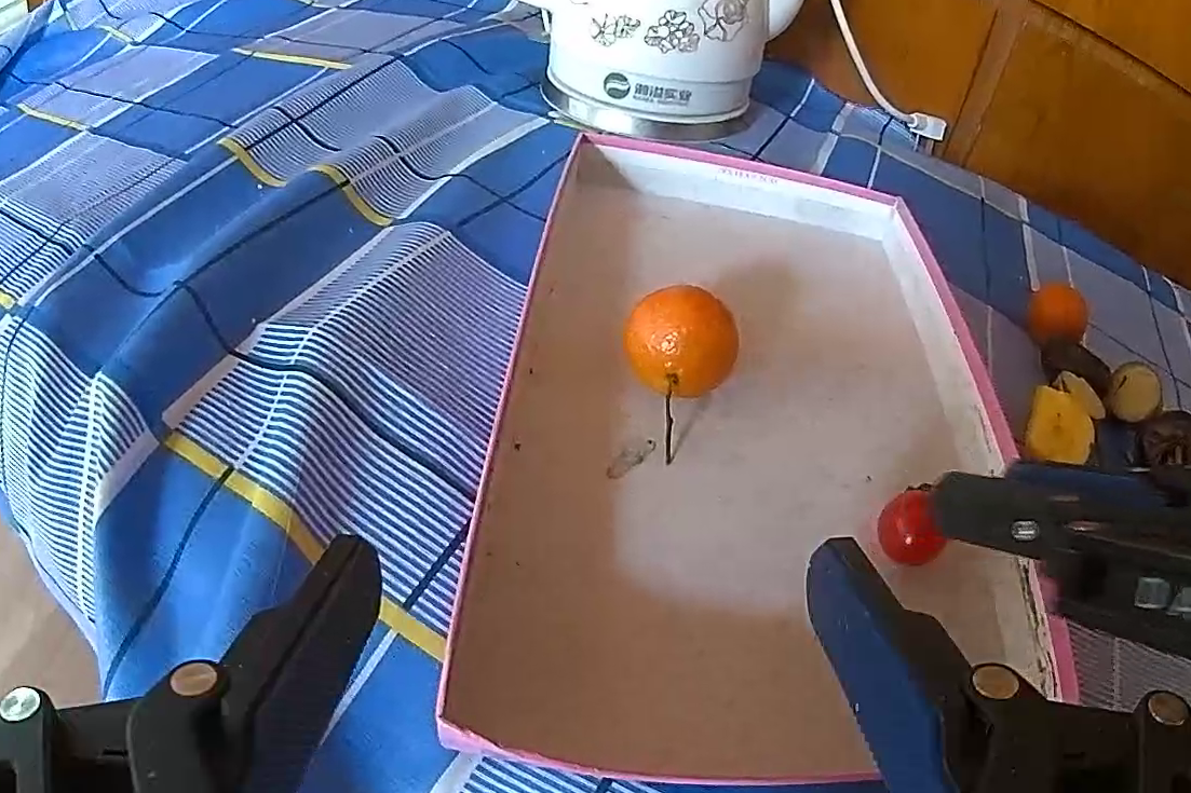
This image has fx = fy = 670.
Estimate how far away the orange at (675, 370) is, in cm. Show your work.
Real span ≈ 3.8 cm
Edge pixels: (641, 384), (738, 347)
Span in the image = √((738 − 641)² + (384 − 347)²) = 104 px
Distance = focal length × real span / span in the image = 670 × 3.8 / 104 = 24.5 cm
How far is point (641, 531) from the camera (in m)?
0.210
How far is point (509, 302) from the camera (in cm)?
28.4
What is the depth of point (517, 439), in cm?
22.9
